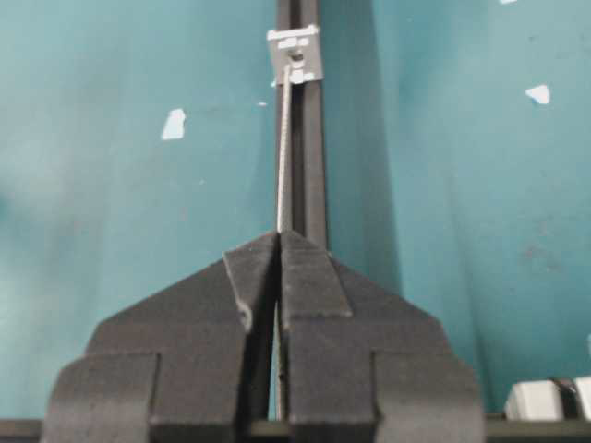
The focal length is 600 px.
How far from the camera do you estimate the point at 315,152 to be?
0.242 meters

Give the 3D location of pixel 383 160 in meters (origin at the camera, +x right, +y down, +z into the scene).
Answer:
(0.043, -0.033, 0.280)

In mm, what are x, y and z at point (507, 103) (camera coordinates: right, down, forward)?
(102, -60, 284)

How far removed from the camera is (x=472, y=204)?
262 mm

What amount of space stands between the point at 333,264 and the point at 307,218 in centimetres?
10.9

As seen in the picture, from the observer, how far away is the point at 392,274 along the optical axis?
252 millimetres

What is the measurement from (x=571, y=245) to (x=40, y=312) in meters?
0.230

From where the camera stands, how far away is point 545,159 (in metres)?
0.267

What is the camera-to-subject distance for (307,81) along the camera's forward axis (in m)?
0.260

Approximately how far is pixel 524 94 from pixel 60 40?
0.259 meters

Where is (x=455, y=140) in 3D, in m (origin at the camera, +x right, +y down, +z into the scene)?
(0.076, -0.041, 0.279)

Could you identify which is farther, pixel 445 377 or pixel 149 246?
pixel 149 246

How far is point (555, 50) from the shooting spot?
295 millimetres

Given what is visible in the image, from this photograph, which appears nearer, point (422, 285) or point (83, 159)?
point (422, 285)

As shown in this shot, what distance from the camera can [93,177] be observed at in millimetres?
299

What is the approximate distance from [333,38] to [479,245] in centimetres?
14.0

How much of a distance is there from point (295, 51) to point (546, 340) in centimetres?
15.1

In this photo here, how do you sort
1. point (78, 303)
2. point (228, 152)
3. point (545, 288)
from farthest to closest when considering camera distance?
point (228, 152) → point (78, 303) → point (545, 288)

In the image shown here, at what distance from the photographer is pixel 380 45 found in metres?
0.313

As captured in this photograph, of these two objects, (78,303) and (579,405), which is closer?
(579,405)

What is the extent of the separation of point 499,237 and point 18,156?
24.1 cm

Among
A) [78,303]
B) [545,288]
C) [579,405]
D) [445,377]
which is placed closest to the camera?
[445,377]

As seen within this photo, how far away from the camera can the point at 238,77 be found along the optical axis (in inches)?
12.49
